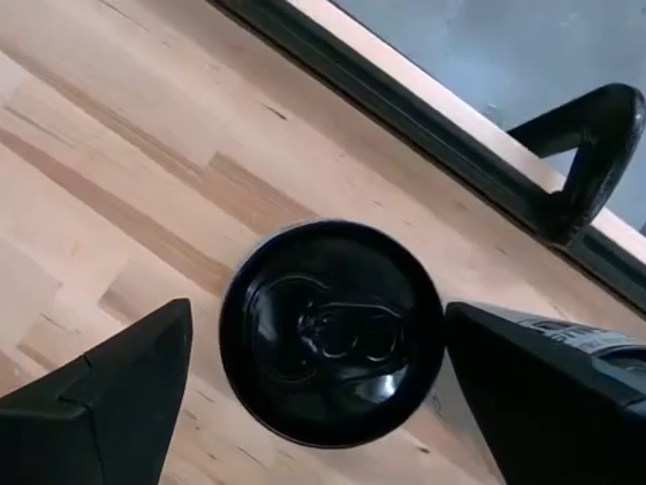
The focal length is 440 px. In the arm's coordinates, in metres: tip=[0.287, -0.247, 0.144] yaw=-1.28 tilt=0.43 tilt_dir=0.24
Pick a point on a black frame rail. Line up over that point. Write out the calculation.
Black frame rail: pixel (553, 216)
Where the gripper would land: (300, 290)
Offset right in the picture ≈ 0.141 m
Offset up in the picture ≈ 0.042 m
Picture right, in the arm's axes = (cos(yaw), sin(yaw)) = (cos(-1.28), sin(-1.28)) = (0.287, -0.958)
Picture up, in the arm's axes = (-sin(yaw), cos(yaw)) = (0.958, 0.287)
Move = offset right × picture right + offset up × picture up = 0.141 × (0.287, -0.958) + 0.042 × (0.958, 0.287) = (0.081, -0.123) m
Goal = tip + move = (0.287, -0.247) + (0.081, -0.123) = (0.368, -0.370) m
Distance to move = √(0.081² + (-0.123)²) = 0.147 m
Lined up already (within 0.02 m)? 0.147 ≥ 0.02, so no
